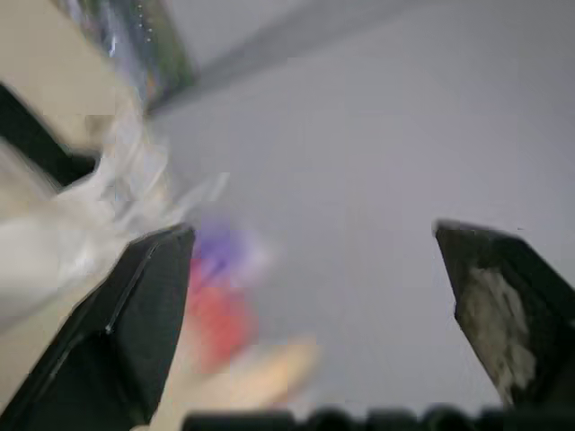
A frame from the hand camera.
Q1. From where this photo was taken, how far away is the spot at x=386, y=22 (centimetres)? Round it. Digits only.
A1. 88

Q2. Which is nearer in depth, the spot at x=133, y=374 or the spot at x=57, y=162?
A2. spot at x=133, y=374

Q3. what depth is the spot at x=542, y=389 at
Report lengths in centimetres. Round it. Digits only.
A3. 6

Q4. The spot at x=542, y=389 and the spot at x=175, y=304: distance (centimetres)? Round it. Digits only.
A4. 8

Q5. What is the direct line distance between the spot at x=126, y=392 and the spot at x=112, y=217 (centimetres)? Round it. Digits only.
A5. 32

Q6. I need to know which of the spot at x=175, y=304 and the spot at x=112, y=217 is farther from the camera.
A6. spot at x=112, y=217

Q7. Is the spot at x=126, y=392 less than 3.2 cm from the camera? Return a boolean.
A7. false

